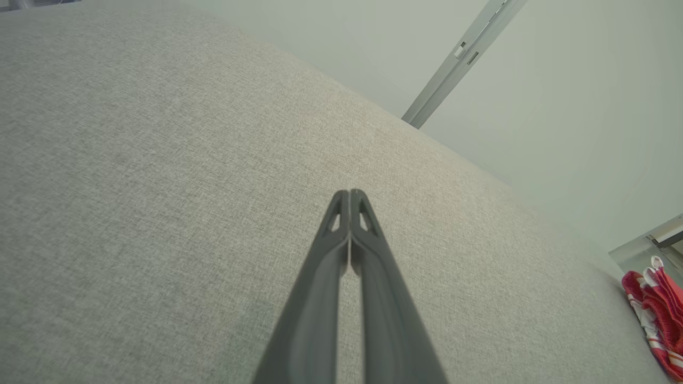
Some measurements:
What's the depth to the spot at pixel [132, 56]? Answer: 22.9cm.
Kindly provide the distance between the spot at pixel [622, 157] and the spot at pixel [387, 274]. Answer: 107.9cm.
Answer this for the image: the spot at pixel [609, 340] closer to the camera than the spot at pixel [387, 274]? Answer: Nope.
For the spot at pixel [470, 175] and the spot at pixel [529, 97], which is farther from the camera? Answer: The spot at pixel [529, 97].
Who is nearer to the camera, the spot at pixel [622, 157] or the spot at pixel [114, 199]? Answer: The spot at pixel [114, 199].
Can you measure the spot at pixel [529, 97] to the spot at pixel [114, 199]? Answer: 87.5cm.
